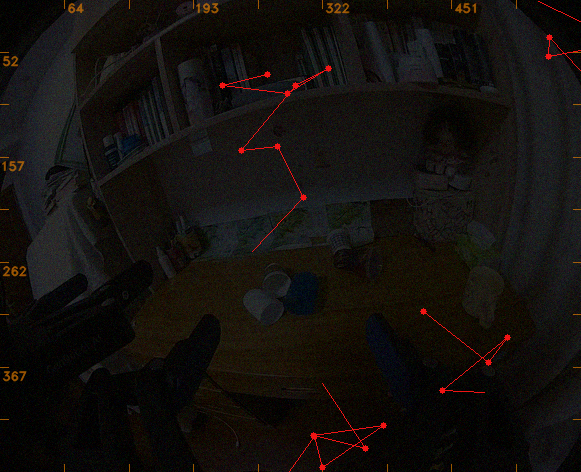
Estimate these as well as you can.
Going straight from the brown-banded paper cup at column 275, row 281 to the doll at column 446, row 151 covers 23 inches.
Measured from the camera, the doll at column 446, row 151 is 18 inches away.
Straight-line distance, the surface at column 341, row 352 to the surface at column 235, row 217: 24 inches.
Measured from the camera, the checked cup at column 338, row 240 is 24 inches away.
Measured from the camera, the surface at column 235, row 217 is 32 inches away.
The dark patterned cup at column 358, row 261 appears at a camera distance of 20 inches.
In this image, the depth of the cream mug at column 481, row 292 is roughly 12 inches.
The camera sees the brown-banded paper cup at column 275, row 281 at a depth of 21 inches.
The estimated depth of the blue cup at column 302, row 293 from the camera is 19 inches.
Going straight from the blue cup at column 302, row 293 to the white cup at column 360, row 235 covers 11 inches.
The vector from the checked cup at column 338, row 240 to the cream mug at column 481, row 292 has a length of 16 inches.
